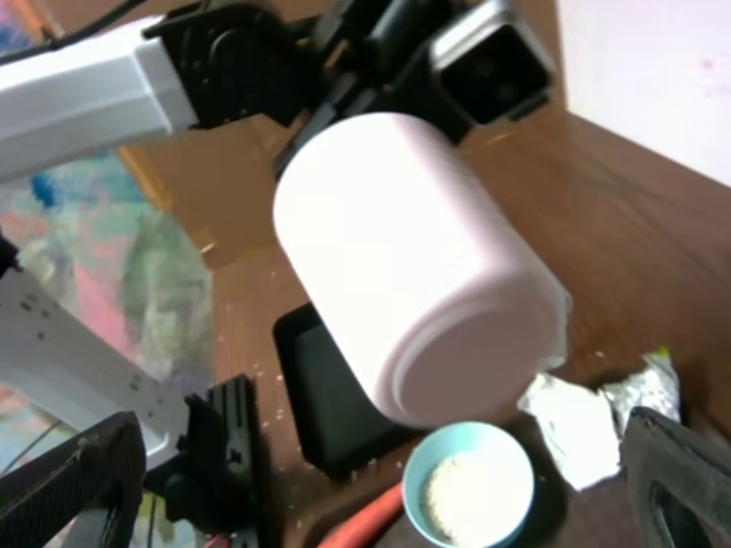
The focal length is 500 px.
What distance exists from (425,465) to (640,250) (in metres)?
0.413

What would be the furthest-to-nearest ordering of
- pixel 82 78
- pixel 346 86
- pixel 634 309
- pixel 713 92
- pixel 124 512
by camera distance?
pixel 713 92 → pixel 634 309 → pixel 82 78 → pixel 346 86 → pixel 124 512

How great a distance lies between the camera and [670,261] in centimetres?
61.7

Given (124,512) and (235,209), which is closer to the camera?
(124,512)

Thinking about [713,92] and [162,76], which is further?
[713,92]

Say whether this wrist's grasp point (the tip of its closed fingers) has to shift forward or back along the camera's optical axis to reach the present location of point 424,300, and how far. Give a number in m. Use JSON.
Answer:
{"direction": "forward", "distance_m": 0.024}

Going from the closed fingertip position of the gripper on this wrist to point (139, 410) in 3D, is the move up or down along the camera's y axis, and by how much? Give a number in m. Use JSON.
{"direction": "down", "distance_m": 0.079}

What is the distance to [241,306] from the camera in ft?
2.861

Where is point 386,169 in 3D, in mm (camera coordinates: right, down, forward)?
(6, -30, 144)

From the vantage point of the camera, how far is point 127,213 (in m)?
0.924

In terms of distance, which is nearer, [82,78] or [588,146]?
[82,78]

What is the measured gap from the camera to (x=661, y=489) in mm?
75

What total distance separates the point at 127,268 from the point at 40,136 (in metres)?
0.774

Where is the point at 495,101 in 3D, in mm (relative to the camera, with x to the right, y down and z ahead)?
(61, -81, 229)

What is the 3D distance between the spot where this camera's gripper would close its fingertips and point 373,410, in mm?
523

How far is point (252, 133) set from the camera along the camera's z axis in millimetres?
894

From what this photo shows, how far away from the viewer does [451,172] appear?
14.5 centimetres

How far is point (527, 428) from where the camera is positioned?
1.674ft

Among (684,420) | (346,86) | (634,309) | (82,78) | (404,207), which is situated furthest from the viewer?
(634,309)

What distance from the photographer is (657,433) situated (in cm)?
8.0

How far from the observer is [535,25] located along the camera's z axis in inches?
35.58

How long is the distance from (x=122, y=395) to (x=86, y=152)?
8.47 inches

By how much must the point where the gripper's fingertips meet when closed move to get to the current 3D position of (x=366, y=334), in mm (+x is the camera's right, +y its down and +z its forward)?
(-4, -19, 34)

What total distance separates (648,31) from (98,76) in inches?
30.07

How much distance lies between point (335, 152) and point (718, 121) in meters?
0.723

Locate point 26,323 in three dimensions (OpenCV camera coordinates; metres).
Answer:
(-0.233, 0.034, 0.348)

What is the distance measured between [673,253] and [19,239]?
3.465ft
